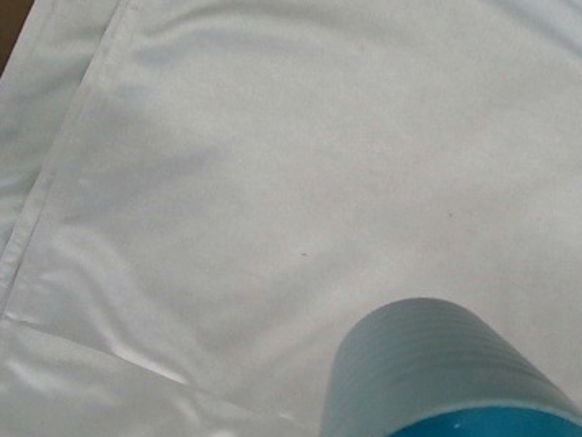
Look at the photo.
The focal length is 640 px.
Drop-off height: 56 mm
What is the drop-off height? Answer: 56 mm
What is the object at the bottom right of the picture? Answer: A blue plastic cup, it seems
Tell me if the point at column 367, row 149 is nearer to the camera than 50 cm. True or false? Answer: true
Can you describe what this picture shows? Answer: A pale, shiny, wrinkled cloth fills most of the view, with a ridged, bluish cup-like object at the lower right.
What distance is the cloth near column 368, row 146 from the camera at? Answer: 41.4 cm
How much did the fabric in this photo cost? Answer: Can't tell from the photo
